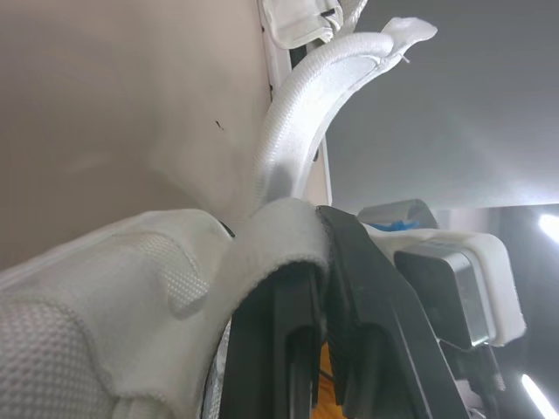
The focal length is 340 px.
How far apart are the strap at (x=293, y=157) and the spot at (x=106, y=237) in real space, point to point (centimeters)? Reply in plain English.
Roughly 5.5 cm.

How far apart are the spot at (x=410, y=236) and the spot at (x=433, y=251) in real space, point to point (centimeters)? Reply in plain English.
Roughly 2.2 cm.

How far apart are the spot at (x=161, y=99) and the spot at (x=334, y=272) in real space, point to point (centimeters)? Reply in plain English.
Roughly 11.7 cm.

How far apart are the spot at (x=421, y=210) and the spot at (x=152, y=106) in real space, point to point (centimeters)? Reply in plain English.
Roughly 18.5 cm.

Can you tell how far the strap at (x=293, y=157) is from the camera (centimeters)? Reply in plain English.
10.3 cm.

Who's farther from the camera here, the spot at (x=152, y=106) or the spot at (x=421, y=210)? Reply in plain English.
The spot at (x=421, y=210) is deeper.

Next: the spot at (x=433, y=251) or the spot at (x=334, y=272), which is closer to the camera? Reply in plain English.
The spot at (x=334, y=272) is closer.

